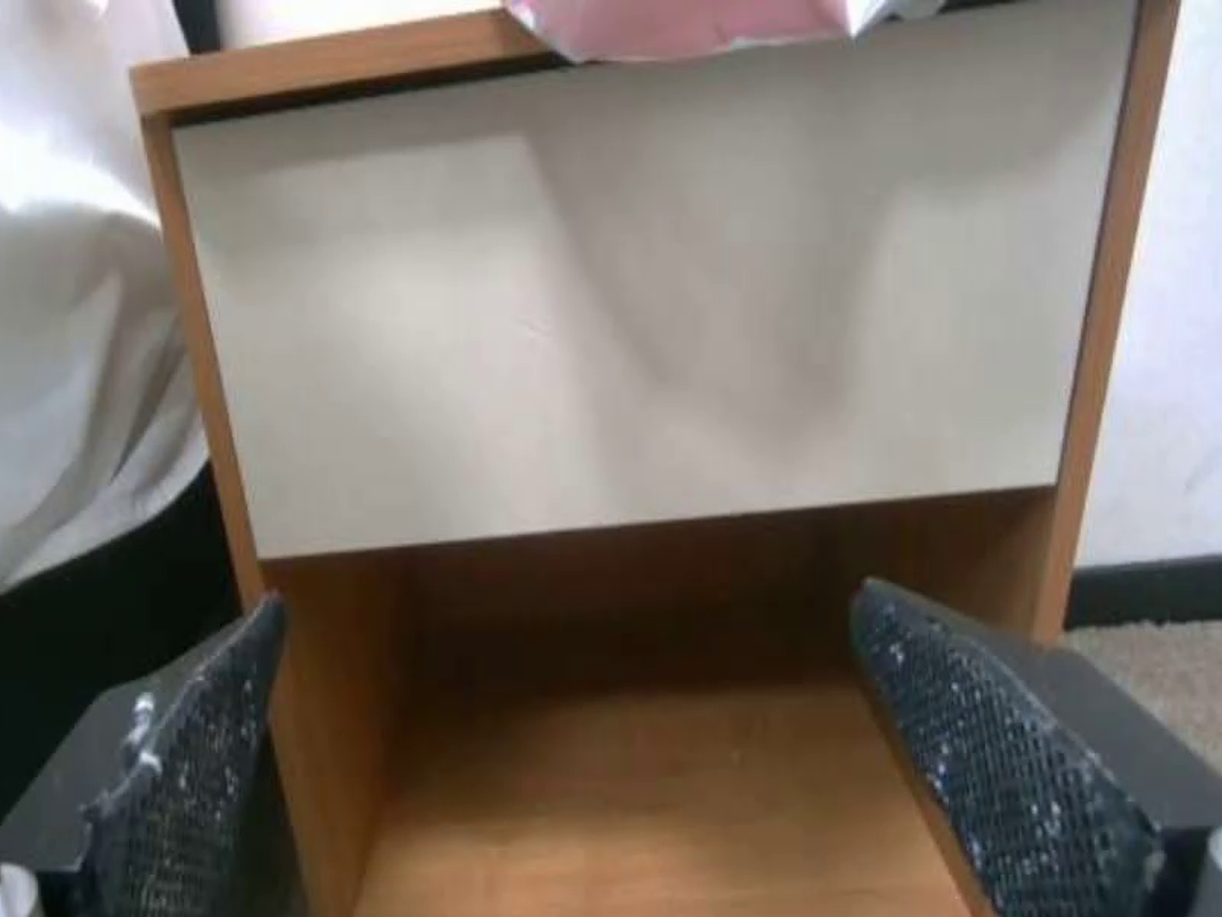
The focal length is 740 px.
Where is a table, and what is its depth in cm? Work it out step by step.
Pixel: (632, 380)
Endpoints: (233, 540), (1077, 519)
Size in the image = √((1077 − 233)² + (540 − 519)²) = 844 px
Physical size ≈ 39.4 cm
Distance from the camera = focal length × physical size ÷ size in the image = 740 × 39.4 ÷ 844 = 34.5 cm
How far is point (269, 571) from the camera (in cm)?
37.7
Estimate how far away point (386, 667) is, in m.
0.584
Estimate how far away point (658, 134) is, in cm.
28.9
